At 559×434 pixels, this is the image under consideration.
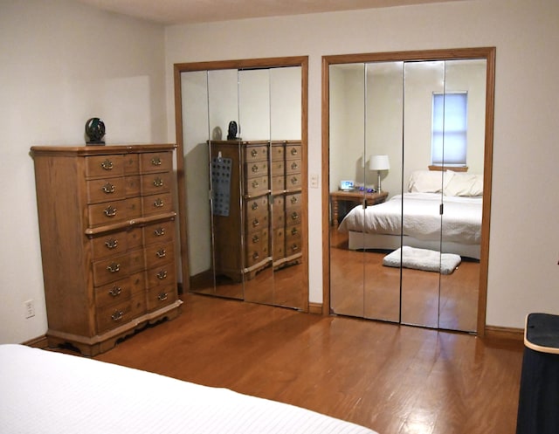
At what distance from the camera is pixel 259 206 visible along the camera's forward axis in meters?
4.85

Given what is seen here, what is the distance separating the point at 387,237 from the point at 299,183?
2.80ft

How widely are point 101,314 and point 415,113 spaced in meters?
2.68

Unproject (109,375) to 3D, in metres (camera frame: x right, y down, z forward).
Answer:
(-0.64, 0.59, 2.09)

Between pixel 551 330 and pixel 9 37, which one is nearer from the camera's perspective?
pixel 551 330

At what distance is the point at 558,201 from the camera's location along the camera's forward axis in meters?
3.84

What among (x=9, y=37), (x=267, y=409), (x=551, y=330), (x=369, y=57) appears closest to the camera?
(x=267, y=409)

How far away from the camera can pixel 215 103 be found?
4.88 m

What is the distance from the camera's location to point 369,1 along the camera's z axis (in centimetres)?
395

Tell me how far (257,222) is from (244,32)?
1.60 metres

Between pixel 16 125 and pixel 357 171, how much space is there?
2472mm

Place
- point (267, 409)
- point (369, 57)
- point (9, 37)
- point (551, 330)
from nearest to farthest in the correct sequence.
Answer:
1. point (267, 409)
2. point (551, 330)
3. point (9, 37)
4. point (369, 57)

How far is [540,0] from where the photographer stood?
3.72 m

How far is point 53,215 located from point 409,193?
258 cm

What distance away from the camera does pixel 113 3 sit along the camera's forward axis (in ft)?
13.2

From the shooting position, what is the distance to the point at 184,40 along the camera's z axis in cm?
490

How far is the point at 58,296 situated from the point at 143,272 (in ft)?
2.06

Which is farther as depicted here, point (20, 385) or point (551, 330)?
point (551, 330)

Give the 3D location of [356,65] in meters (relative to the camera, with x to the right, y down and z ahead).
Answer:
(0.60, -1.17, 4.31)

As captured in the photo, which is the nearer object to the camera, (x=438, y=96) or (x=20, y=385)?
(x=20, y=385)

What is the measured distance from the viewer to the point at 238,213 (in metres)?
4.92

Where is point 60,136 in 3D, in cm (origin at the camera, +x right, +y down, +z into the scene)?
(-155, -57, 395)

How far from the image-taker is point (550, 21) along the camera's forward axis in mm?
3719
